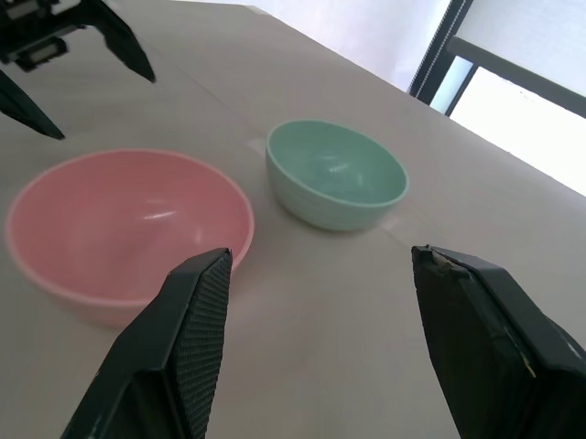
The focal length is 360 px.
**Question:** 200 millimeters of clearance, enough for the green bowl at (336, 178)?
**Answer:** yes

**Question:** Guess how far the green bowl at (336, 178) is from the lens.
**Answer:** 375 millimeters

